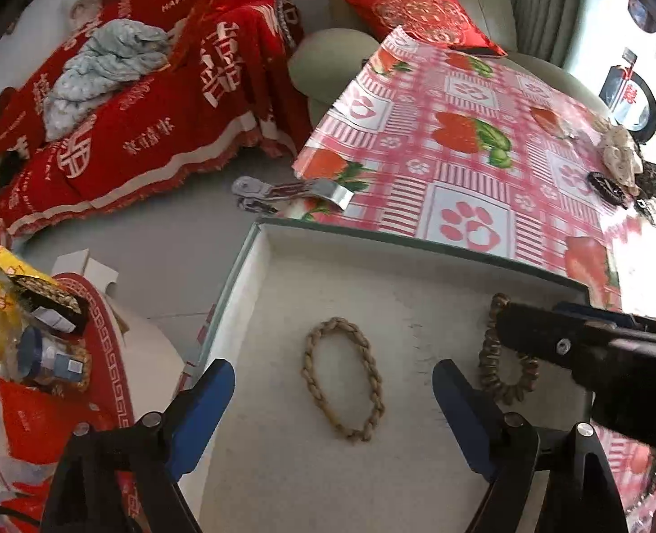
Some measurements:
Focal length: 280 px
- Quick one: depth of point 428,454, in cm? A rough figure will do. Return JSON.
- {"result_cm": 11}
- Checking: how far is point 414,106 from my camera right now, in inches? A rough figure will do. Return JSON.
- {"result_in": 10}
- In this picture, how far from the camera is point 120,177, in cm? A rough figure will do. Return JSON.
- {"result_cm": 80}
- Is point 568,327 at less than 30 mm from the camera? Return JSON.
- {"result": false}
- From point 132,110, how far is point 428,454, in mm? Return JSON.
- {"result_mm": 1082}
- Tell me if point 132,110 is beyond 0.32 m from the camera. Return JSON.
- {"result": true}
